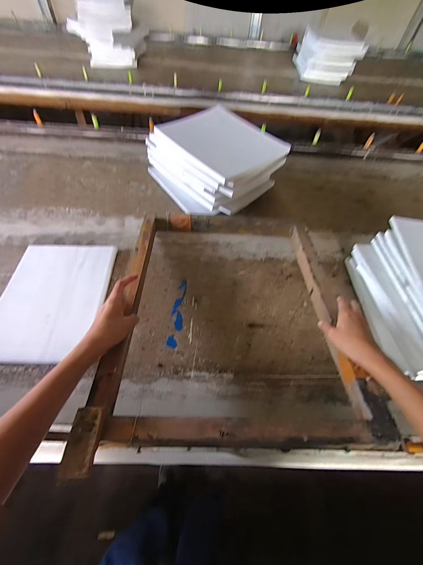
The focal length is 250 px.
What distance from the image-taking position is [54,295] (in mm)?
521

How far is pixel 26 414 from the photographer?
0.923ft

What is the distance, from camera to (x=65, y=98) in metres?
1.130

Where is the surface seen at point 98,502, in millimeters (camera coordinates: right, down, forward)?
(-445, 863, 997)

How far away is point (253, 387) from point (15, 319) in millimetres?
471

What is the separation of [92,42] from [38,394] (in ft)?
5.209

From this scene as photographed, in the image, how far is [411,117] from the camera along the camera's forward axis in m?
1.165

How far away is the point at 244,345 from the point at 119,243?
15.16 inches

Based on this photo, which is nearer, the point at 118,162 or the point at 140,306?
the point at 140,306

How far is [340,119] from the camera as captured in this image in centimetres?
115.5

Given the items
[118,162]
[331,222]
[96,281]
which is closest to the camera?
[96,281]

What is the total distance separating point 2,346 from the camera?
0.461m

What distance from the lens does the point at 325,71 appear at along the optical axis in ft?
4.144

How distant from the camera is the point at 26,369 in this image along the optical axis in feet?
1.471

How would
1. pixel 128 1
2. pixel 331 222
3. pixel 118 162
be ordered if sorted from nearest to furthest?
pixel 331 222 < pixel 118 162 < pixel 128 1

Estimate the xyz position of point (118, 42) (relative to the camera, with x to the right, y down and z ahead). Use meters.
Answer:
(-0.441, -1.136, 1.199)

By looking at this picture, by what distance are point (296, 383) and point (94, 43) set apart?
1.655m

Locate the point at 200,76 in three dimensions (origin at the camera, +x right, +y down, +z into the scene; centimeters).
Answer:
(-5.7, -103.5, 127.1)

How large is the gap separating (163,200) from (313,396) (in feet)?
1.995

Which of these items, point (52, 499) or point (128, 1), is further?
point (128, 1)

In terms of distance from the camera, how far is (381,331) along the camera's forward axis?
497 millimetres

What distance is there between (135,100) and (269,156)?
32.86 inches

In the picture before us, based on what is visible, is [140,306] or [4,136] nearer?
[140,306]
